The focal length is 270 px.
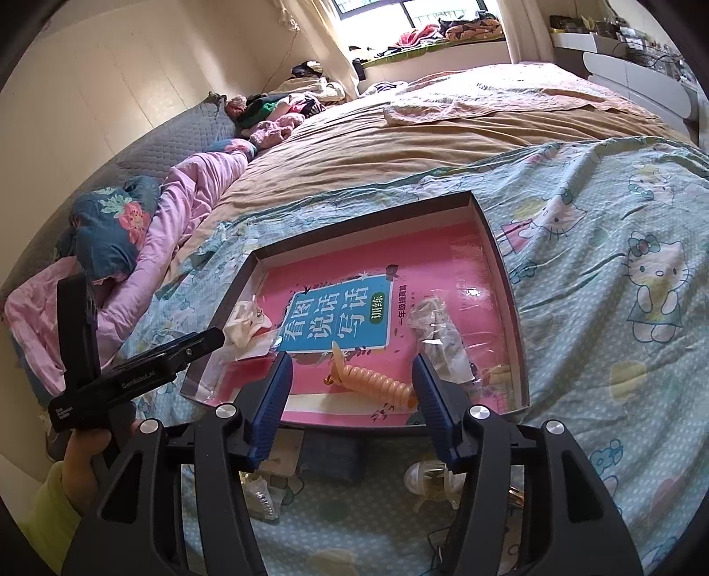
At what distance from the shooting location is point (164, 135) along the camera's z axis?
123.8 cm

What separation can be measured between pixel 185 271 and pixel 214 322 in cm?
35.6

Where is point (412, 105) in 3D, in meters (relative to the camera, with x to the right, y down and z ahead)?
(0.171, -0.527, 0.625)

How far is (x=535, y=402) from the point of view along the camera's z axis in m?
0.14

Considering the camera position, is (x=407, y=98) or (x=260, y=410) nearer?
(x=260, y=410)

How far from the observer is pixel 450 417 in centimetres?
7.4

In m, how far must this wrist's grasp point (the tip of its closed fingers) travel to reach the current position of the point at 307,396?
0.11

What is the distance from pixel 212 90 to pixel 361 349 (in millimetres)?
2652

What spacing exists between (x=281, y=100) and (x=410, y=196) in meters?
1.88

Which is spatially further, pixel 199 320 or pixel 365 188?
pixel 365 188

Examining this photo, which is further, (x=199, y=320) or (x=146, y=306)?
(x=146, y=306)

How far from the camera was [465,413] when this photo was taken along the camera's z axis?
2.94 inches

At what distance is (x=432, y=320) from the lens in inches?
7.03

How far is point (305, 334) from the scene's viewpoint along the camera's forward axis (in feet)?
0.87

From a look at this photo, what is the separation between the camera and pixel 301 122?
1445mm

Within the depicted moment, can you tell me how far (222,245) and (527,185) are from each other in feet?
1.90

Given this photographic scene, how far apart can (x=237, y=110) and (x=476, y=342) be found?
230.6 cm

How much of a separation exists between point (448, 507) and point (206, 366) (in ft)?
0.90

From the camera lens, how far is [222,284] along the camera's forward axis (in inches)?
17.09

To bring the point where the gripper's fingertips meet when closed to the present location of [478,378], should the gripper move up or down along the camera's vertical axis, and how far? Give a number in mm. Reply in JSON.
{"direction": "down", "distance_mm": 23}

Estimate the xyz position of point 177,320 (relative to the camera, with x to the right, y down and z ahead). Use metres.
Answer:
(-0.328, 0.053, 0.433)

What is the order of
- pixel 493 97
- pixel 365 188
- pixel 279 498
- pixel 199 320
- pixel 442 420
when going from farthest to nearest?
pixel 493 97
pixel 365 188
pixel 199 320
pixel 279 498
pixel 442 420

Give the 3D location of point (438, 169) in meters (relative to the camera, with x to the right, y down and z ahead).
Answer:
(0.132, -0.188, 0.371)

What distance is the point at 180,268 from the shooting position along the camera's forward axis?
0.56 m

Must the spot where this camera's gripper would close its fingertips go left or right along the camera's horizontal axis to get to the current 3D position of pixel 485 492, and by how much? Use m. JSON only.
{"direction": "right", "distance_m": 0.029}

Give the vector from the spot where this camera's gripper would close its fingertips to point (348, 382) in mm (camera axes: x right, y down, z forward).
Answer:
(-4, 31, 65)

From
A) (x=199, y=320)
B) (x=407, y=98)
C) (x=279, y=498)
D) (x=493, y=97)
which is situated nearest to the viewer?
(x=279, y=498)
